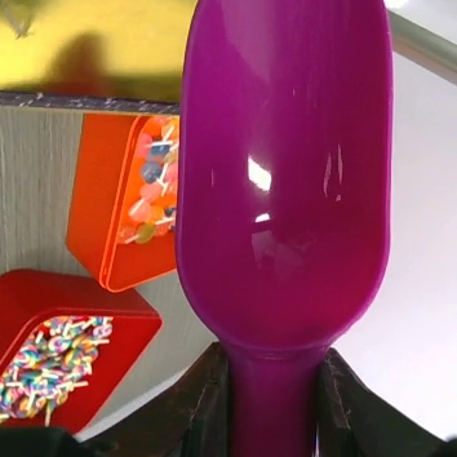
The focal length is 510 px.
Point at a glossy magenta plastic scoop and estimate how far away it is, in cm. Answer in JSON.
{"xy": [287, 107], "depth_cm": 11.9}
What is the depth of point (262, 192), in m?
0.120
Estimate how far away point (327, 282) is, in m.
0.120
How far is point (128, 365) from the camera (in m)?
0.577
